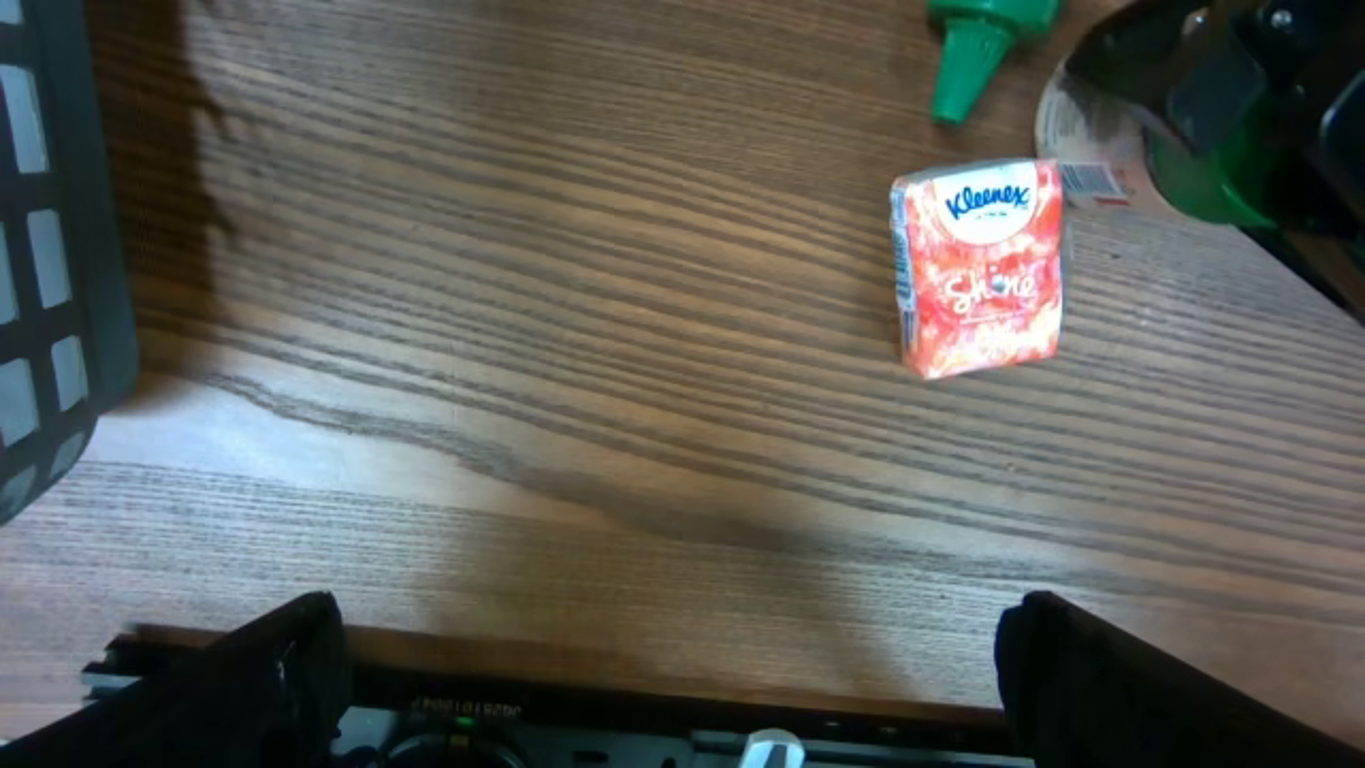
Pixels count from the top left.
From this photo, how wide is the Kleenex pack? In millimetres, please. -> Roughly 57 mm
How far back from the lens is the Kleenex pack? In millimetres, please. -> Roughly 243 mm
